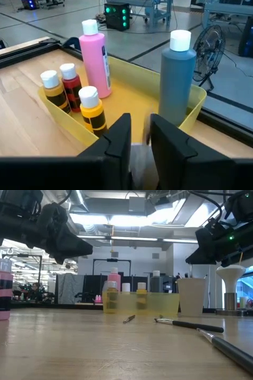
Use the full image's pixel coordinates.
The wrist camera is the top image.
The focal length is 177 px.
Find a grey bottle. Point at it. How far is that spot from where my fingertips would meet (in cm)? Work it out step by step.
Where the fingertips would meet: pixel (142, 120), depth ≈ 10.9 cm
Grey bottle: pixel (177, 81), depth ≈ 26.0 cm
Forward = object depth − fingertip depth = 26.0 − 10.9 = 15.1 cm
Right of the fingertips ≈ 6.6 cm
Down from the fingertips ≈ -3.2 cm
Total distance = √(forward² + right² + down²) = √(15.1² + 6.6² + (-3.2)²) = 16.8 cm
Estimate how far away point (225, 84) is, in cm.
184.2
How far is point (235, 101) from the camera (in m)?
1.619
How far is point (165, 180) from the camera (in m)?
0.080
